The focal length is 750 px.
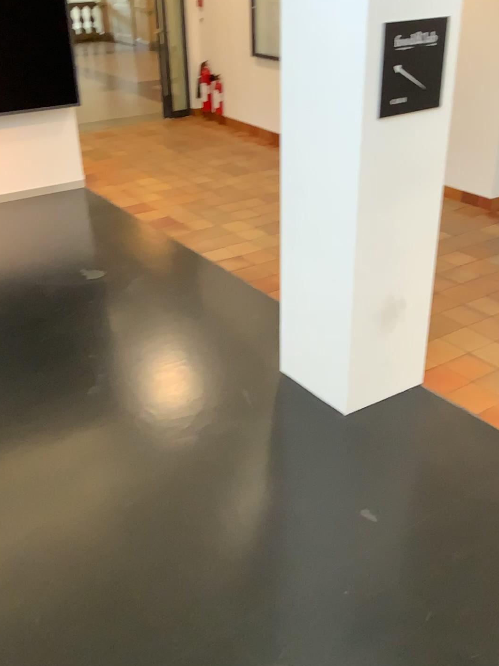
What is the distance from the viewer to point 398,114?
346 cm

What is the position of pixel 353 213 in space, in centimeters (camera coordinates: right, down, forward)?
(49, -57, 358)

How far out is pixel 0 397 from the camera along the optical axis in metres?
4.30

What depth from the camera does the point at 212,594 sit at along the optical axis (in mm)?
2990

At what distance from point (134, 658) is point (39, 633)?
392mm

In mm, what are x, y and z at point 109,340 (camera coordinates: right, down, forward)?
(-903, 50, 4866)

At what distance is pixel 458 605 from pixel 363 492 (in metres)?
0.75

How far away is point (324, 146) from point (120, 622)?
2.32 m

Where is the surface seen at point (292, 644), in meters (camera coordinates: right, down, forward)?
(0.16, 1.15, 2.77)

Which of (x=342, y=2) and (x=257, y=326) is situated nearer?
(x=342, y=2)

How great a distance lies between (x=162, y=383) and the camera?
4429mm

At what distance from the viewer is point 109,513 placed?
3427 millimetres

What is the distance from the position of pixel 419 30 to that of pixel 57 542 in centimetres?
277

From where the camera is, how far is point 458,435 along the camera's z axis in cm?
391

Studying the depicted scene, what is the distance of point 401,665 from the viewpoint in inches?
105

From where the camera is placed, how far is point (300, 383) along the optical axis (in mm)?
4367

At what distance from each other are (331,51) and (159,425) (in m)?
2.08

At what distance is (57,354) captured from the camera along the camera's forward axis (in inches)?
185

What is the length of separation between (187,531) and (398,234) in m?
1.77
